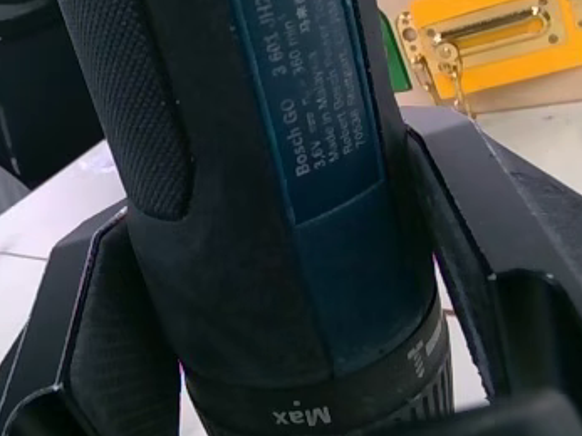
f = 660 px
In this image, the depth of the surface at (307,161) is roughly 67mm.
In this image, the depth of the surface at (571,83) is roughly 390mm.
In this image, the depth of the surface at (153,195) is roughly 69mm.
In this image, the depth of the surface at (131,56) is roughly 61mm.
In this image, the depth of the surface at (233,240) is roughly 69mm.
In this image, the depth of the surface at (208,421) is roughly 87mm.
